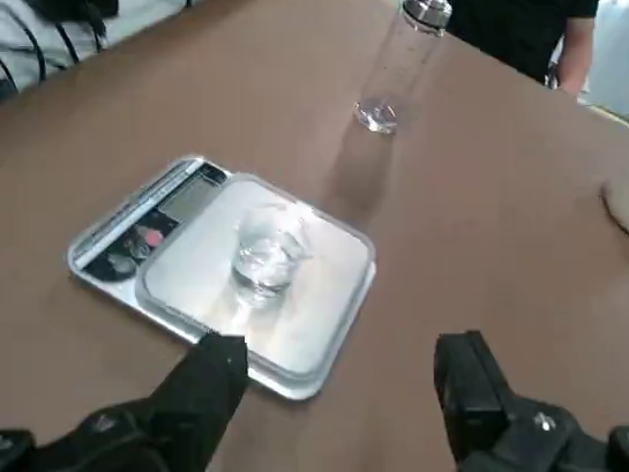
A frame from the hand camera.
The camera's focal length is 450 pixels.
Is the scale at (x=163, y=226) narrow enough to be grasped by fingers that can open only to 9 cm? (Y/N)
N
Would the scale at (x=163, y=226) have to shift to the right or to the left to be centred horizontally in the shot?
right
